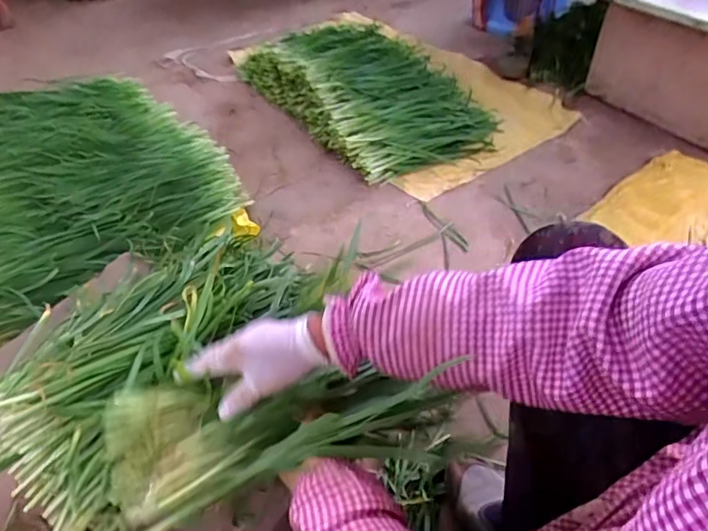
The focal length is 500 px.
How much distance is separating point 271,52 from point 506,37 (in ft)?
2.997

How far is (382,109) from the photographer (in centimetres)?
128.0

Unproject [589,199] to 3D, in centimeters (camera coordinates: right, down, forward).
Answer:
(52.4, -14.8, 116.4)

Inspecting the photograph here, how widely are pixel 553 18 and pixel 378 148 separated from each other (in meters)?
1.186

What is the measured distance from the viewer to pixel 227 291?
0.600 m

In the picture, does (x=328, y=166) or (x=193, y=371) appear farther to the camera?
(x=328, y=166)

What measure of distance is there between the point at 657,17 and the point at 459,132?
0.504 meters

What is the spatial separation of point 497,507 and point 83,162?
97.6 centimetres

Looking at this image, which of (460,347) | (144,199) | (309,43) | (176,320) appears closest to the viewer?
(460,347)

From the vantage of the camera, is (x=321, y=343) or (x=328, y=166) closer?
(x=321, y=343)

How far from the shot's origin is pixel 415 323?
416 millimetres

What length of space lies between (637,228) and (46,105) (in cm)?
138.8

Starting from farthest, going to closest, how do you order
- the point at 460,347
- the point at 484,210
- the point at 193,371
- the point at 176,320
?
the point at 484,210, the point at 176,320, the point at 193,371, the point at 460,347

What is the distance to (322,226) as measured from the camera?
1.073 meters

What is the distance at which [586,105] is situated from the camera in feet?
4.752

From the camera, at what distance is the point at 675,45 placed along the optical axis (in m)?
1.155

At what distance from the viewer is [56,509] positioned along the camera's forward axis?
0.448 metres

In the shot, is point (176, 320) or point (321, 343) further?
point (176, 320)

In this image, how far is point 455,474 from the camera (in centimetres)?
72.2

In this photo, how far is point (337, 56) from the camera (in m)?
1.355

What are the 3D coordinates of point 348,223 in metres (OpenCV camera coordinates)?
(-0.013, -0.090, 1.073)

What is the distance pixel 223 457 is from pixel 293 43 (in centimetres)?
126.0

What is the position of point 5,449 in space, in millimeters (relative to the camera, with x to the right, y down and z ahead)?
(-336, 178, 449)
